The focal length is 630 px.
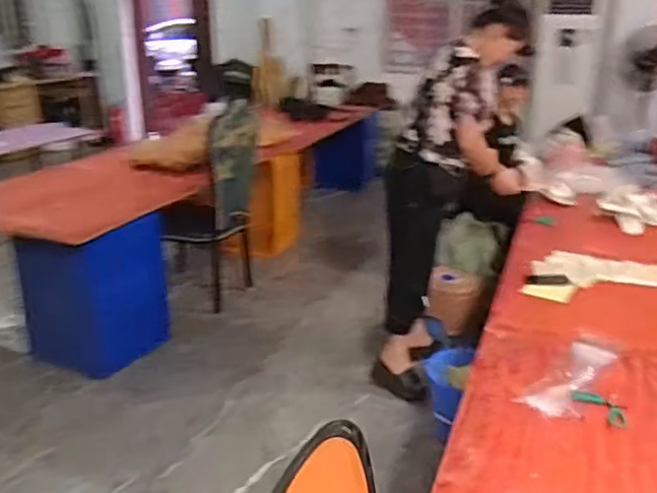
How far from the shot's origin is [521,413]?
1568mm

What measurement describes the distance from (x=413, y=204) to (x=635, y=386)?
3.477 feet

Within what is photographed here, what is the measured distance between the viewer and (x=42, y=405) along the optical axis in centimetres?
223.6

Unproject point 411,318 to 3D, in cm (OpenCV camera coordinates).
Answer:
(34.3, 29.6, 259.2)

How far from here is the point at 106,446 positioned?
2225mm

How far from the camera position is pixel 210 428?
7.517 feet

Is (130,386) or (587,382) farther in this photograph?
(130,386)

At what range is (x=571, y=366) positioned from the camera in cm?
174.1

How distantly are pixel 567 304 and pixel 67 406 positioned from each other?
1796mm

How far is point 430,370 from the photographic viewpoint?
229.9cm

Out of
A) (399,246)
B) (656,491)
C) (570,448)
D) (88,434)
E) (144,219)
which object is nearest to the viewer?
(656,491)

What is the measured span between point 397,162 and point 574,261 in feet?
2.564

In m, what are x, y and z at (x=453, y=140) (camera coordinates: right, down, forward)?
(0.459, -0.387, 2.305)

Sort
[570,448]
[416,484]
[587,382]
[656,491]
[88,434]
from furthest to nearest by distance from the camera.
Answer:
[88,434] > [416,484] > [587,382] > [570,448] > [656,491]

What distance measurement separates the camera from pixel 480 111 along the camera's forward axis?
2.272 metres

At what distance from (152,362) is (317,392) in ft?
2.113

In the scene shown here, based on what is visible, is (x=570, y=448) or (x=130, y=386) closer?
(x=570, y=448)

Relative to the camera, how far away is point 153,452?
2241 millimetres

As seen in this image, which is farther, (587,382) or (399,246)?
(399,246)

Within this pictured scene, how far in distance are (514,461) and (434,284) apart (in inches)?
59.03

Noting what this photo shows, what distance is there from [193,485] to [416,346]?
995mm

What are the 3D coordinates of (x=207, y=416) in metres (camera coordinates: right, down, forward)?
(-0.437, 0.616, 2.322)

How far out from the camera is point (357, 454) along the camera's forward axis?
1.165m
